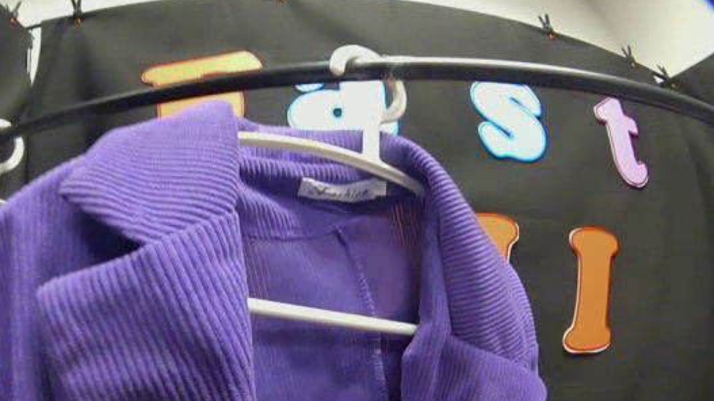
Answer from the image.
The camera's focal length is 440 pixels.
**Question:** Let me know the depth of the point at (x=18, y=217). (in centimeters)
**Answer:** Its depth is about 12.4 cm.

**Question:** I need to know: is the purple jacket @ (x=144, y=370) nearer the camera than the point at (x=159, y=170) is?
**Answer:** Yes

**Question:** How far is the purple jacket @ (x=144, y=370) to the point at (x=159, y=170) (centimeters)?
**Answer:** It's about 8.4 cm.

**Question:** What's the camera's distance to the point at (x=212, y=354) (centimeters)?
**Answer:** Roughly 11.9 cm from the viewpoint.

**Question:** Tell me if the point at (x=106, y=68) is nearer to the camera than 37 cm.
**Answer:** No

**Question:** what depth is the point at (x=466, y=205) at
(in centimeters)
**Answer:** I'd say 24.1 cm.

